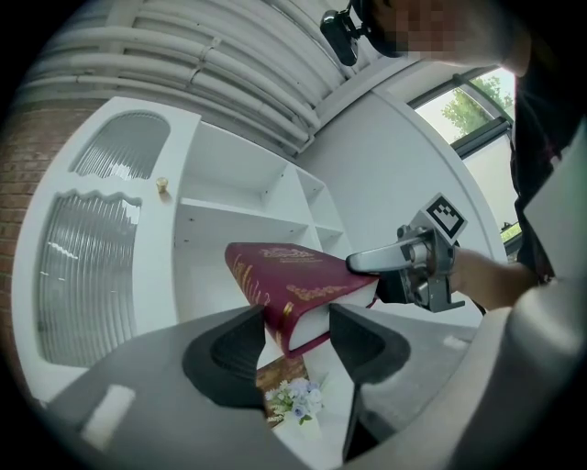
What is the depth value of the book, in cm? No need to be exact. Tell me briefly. The camera is 11 cm from the book.
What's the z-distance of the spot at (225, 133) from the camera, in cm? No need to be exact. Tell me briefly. It's roughly 37 cm from the lens.
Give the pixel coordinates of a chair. I can't see the chair here.
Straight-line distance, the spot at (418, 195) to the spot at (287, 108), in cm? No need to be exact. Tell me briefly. Around 135 cm, point to point.
